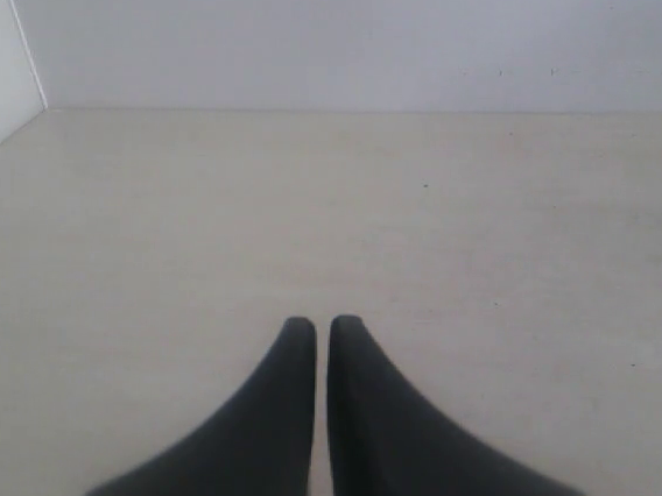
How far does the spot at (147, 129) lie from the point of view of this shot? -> 64.1 centimetres.
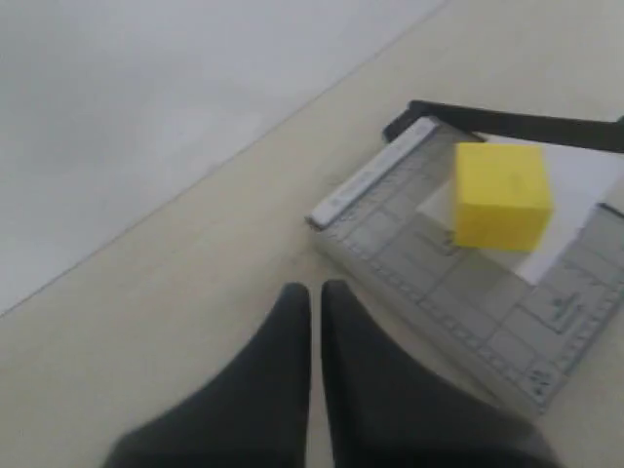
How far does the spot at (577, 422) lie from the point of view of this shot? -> 34.2 centimetres.
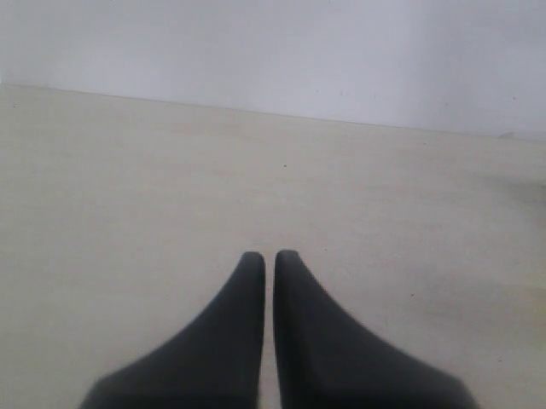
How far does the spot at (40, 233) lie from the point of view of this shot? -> 38.6 centimetres.
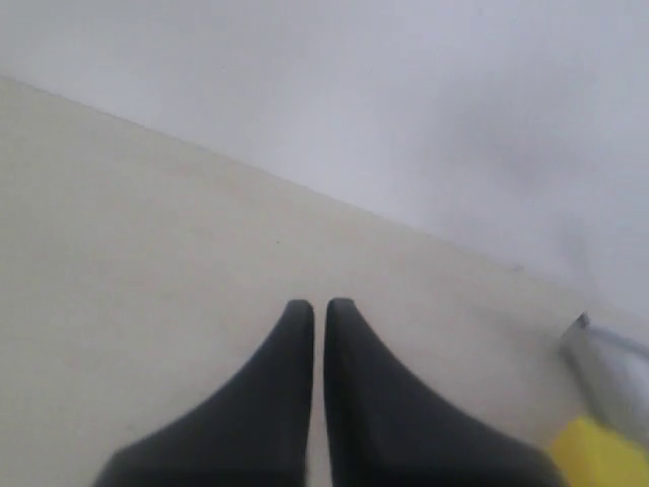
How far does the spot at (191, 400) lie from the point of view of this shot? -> 33.2 centimetres.
